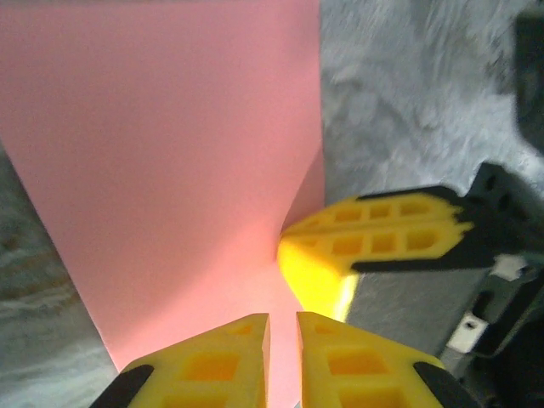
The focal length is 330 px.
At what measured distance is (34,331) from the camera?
0.078 m

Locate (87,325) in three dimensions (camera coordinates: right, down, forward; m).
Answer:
(-0.050, 0.032, 0.087)

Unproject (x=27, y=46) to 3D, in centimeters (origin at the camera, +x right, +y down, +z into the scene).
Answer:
(-4.7, -3.0, 6.3)

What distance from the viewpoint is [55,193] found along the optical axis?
0.239 ft

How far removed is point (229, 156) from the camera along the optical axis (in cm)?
10.4

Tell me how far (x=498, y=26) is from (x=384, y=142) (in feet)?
0.554

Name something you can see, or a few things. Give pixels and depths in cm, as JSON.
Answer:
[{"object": "paper", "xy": [170, 153], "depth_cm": 9.0}]

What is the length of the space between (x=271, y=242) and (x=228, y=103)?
0.187ft

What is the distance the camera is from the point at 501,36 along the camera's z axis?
262mm

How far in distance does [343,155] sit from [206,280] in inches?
3.18

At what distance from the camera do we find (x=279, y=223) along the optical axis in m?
0.131

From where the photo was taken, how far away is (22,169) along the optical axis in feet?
0.221

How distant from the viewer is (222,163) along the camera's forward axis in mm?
103

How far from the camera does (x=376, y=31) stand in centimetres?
14.1

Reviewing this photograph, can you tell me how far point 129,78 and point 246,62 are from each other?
36 millimetres

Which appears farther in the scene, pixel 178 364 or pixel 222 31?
pixel 222 31

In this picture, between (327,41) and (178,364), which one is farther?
(327,41)

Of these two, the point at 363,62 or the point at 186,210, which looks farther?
the point at 363,62
